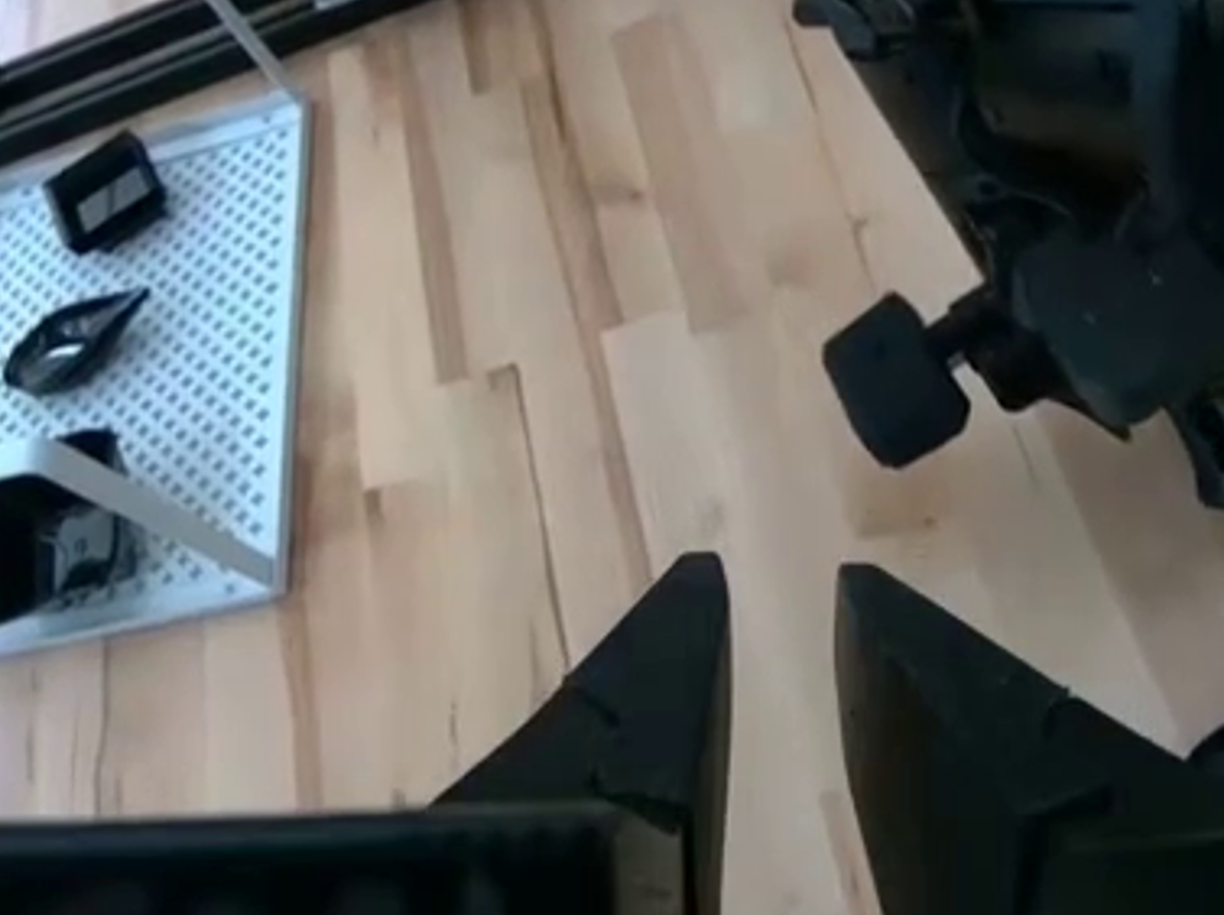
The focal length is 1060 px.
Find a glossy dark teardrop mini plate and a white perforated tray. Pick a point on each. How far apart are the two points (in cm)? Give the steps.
Glossy dark teardrop mini plate: at (60, 352), depth ≈ 57.9 cm
White perforated tray: at (189, 394), depth ≈ 56.1 cm
Difference in the image plane ≈ 8.5 cm
Depth difference = 57.9 − 56.1 = 1.8 cm
Total distance = √(difference in the image plane² + depth difference²) = √(8.5² + 1.8²) = 8.7 cm
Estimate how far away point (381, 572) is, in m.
0.490
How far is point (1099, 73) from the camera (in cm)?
23.8
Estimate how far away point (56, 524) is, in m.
0.530
